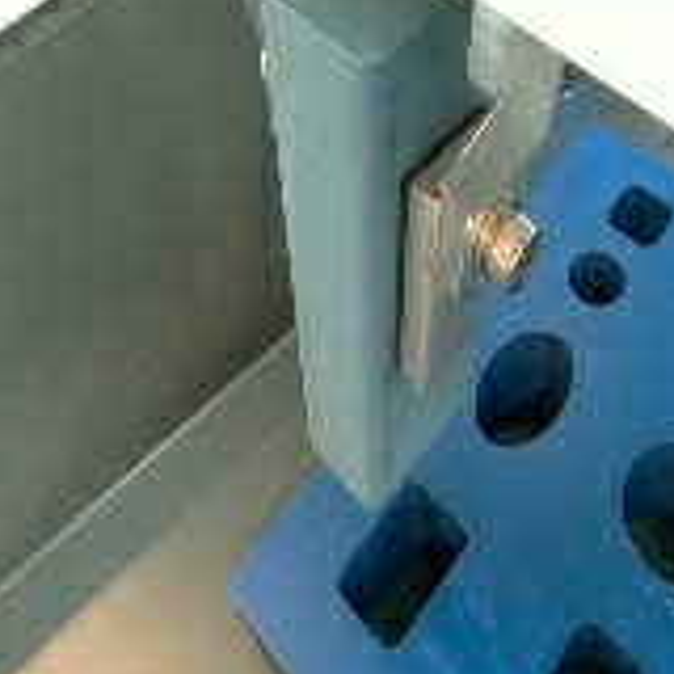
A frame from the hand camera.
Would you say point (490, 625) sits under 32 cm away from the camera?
Yep.
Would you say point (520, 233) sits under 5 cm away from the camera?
Nope.
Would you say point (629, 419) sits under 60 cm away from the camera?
Yep.
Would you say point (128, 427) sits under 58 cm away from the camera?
Yep.
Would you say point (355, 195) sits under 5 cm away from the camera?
Nope.
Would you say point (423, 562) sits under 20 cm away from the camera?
Nope.
